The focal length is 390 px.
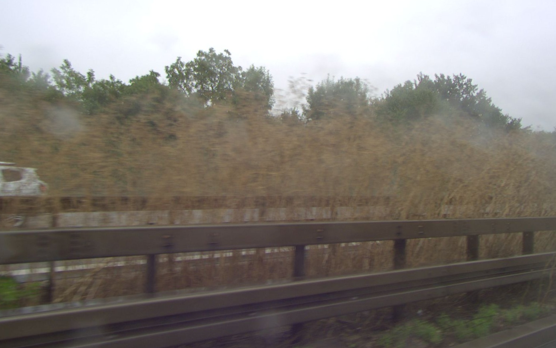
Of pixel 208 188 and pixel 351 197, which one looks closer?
pixel 208 188

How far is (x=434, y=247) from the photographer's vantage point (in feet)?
17.8

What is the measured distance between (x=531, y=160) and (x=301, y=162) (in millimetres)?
4032

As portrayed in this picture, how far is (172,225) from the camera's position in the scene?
10.1 feet

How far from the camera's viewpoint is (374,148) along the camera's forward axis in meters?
4.16

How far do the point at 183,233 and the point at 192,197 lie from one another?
67 centimetres

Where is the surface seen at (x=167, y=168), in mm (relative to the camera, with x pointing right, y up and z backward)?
(-1132, 60, -3936)

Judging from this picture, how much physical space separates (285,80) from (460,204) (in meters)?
2.86

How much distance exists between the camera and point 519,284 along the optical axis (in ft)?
17.1

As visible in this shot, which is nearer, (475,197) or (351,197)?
(351,197)

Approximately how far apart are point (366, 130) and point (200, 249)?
2246 mm

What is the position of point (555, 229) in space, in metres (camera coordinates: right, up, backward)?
(4.39, -0.84, -6.52)

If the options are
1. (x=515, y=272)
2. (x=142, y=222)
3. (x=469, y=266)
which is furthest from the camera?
(x=515, y=272)

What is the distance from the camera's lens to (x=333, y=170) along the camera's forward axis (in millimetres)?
3825

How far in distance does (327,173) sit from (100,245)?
2181 millimetres

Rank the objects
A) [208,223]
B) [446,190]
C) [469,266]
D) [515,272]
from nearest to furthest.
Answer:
[208,223]
[469,266]
[515,272]
[446,190]

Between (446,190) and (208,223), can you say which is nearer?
(208,223)

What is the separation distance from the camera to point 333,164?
12.0 feet

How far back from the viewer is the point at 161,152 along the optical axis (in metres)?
3.39

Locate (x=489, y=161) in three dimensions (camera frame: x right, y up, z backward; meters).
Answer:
(2.83, 0.16, -5.48)

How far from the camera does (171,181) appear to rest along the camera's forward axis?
3.18 m

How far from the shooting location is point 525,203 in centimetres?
587

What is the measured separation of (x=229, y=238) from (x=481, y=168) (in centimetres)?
359
